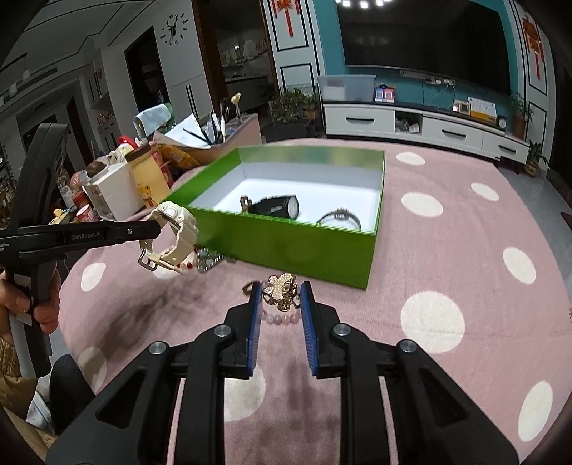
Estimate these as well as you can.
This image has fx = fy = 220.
Operator: point x=238, y=62 or the gold flower-shaped brooch at pixel x=281, y=288 nearer to camera
Robot: the gold flower-shaped brooch at pixel x=281, y=288
Operator: Straight-line distance, the gold flower-shaped brooch at pixel x=281, y=288 to point x=211, y=60? No need to be exact.
Robot: 2.9 m
Operator: how far away is point x=256, y=90 from the camera in this shot
No need to be exact.
Robot: 3.2 m
